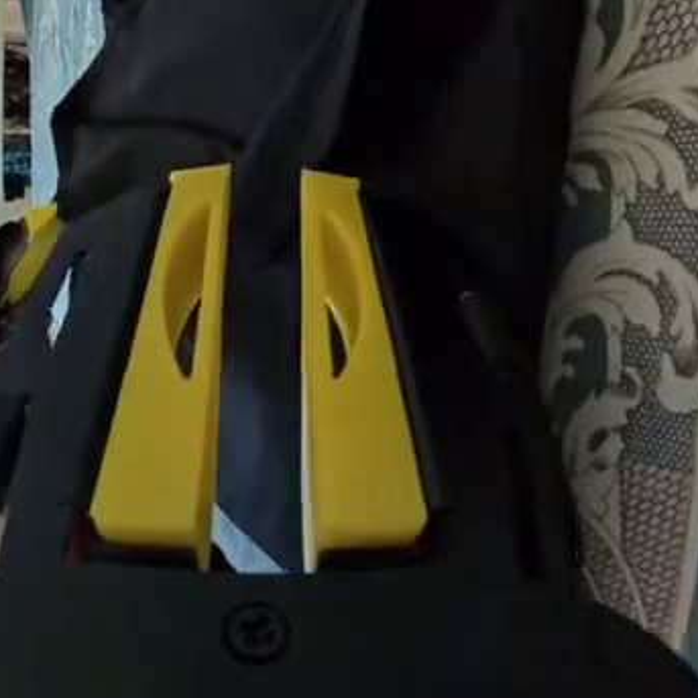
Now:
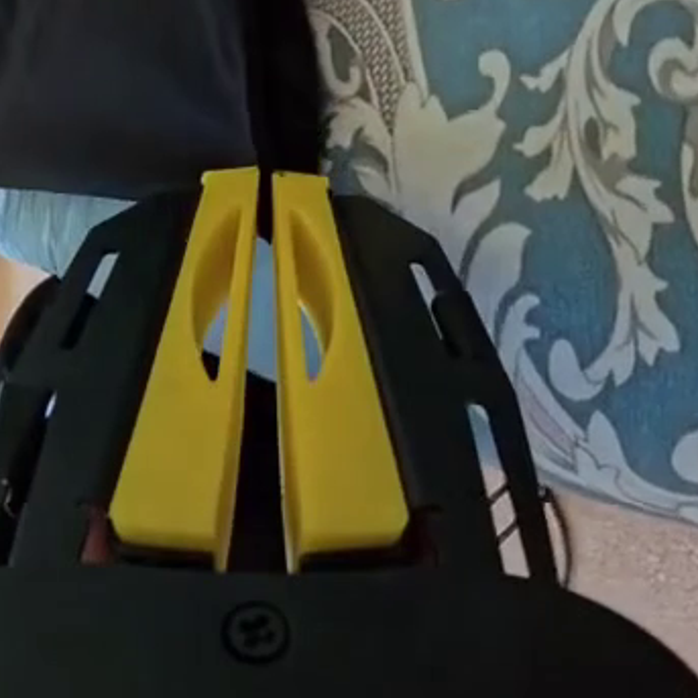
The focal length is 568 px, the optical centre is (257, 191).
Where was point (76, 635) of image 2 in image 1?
on the gripper
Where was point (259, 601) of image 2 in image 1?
on the gripper
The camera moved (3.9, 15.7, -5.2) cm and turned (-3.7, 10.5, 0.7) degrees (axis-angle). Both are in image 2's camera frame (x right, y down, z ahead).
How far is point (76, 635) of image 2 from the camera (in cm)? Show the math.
Match in image 1: it moves with the camera, so can't triangulate
Depth: about 4.3 cm
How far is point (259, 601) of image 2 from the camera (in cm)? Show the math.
Match in image 1: it moves with the camera, so can't triangulate
Depth: about 4.7 cm
